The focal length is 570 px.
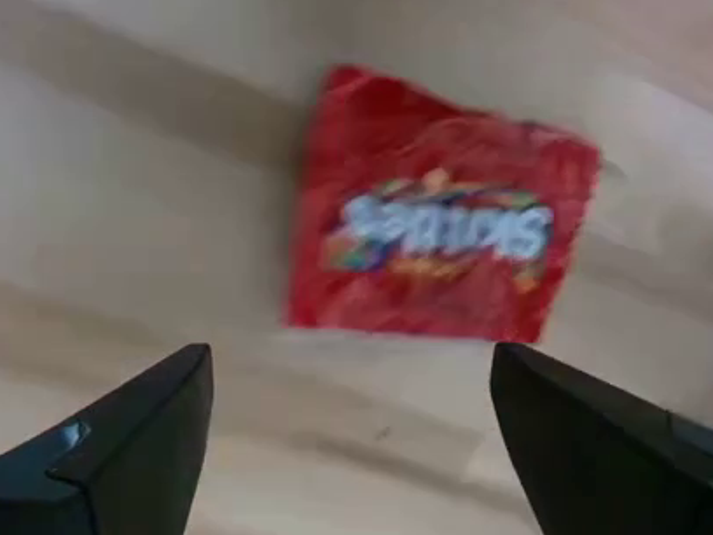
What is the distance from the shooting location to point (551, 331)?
0.592 feet

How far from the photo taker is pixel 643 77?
6.50 inches

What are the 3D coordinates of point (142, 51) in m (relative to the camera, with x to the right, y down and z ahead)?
(-0.054, -0.055, 0.142)

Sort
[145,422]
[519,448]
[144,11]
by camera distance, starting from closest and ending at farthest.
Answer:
[145,422] → [519,448] → [144,11]

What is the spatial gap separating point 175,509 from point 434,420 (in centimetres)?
11.3

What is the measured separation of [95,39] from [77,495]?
0.123m

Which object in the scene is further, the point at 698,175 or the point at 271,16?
the point at 698,175

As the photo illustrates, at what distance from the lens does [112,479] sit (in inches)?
2.35

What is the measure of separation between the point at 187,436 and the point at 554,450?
56 millimetres

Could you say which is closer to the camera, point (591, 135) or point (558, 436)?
point (558, 436)

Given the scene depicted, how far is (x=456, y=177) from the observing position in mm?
155

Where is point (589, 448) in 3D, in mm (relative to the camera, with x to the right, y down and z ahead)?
(32, 25, 80)

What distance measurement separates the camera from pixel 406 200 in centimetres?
15.5

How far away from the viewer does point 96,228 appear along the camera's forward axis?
0.150m

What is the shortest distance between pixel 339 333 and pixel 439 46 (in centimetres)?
8.4

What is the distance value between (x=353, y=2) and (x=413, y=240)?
6.4cm

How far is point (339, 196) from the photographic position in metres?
0.152

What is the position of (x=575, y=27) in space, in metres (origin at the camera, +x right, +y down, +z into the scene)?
(0.059, -0.065, 0.159)

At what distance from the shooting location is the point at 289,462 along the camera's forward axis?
177mm

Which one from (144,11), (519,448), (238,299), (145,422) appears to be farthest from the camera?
(238,299)

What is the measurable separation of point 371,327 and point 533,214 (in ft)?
0.179

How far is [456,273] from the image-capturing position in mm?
163
